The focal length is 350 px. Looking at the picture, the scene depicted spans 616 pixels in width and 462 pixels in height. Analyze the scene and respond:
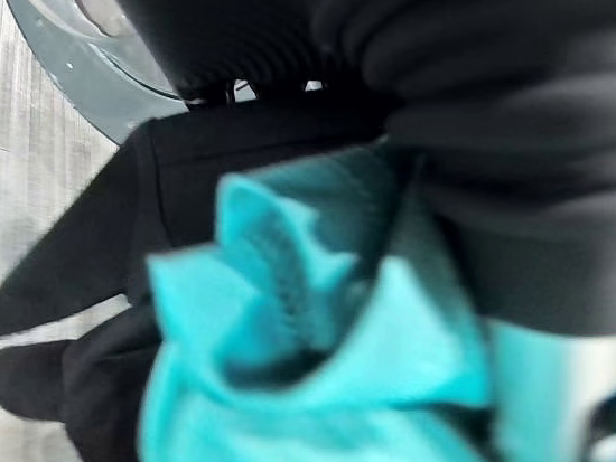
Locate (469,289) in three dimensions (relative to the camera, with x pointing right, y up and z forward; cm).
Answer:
(2.9, -1.0, 6.0)

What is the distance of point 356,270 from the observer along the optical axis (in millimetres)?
66

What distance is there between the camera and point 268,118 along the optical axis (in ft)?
0.312

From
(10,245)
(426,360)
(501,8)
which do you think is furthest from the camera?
(10,245)

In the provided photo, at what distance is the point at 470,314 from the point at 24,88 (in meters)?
0.672

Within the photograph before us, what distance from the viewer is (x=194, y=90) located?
0.096 m

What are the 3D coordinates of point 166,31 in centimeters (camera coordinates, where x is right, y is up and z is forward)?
(-3.0, 4.3, 7.7)

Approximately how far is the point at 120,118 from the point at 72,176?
0.256m

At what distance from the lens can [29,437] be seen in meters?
0.380

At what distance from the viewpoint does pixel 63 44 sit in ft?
0.995

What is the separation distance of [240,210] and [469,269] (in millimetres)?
45

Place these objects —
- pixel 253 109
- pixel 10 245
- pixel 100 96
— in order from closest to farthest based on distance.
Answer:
pixel 253 109 < pixel 100 96 < pixel 10 245

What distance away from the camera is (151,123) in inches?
5.38

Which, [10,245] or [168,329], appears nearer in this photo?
[168,329]

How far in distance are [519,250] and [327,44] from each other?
0.046 m

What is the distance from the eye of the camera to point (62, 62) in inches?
12.34

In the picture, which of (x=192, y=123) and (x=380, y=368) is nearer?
(x=380, y=368)

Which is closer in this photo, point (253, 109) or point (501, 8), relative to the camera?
point (501, 8)

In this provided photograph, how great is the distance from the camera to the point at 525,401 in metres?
0.059

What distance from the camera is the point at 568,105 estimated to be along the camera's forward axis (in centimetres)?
3.9

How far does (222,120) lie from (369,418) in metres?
0.082

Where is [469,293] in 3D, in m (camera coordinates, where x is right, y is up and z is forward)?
(0.029, -0.011, 0.061)
